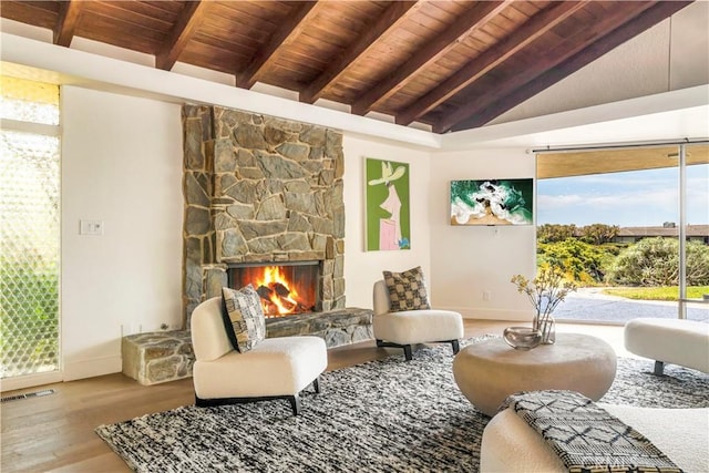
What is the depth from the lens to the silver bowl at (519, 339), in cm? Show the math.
Edge pixels: (502, 336), (541, 336)
Physical span parallel to the image plane ≈ 26.3 cm
Span in pixels = 541 - 502 = 39 px
Focal length ≈ 480 px
Distance = focal length * physical span / span in pixels = 480 * 26.3 / 39 = 323.7 cm
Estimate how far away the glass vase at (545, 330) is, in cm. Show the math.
Edge pixels: (544, 316), (544, 344)
Physical span parallel to the image plane ≈ 20.1 cm
Span in pixels = 344 - 316 = 28 px
Distance = focal length * physical span / span in pixels = 480 * 20.1 / 28 = 344.6 cm
